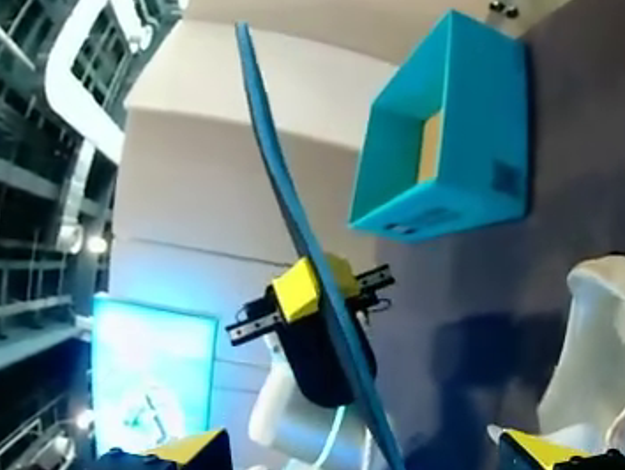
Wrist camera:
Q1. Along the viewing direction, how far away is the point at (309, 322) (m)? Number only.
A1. 0.29

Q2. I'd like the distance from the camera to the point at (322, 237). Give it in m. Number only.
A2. 1.98

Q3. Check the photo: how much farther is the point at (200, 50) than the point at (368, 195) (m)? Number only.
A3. 1.04

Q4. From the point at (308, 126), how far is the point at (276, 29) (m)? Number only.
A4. 0.78

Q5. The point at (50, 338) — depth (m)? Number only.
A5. 5.31

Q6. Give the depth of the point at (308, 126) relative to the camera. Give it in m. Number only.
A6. 1.76

